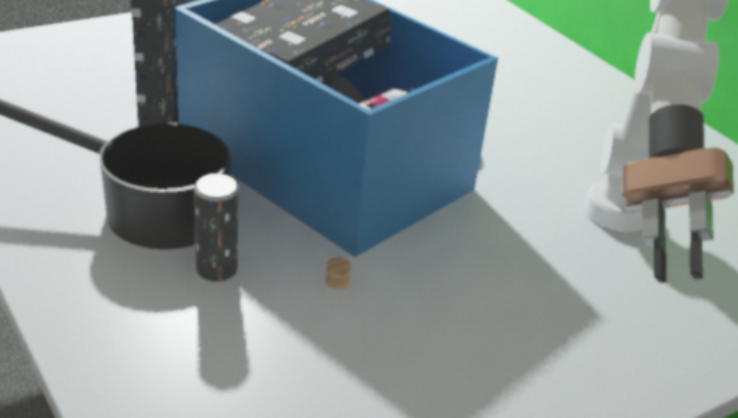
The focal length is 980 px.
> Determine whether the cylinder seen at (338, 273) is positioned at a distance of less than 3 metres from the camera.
yes
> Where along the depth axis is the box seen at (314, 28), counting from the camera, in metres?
Relative to the camera, the box seen at (314, 28) sits at a depth of 1.37 metres.
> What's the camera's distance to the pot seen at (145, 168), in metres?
The distance between the lens and the pot seen at (145, 168) is 1.40 metres.
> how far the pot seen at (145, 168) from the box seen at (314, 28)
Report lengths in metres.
The estimated distance from the box seen at (314, 28) to the pot seen at (145, 168) is 0.31 metres.
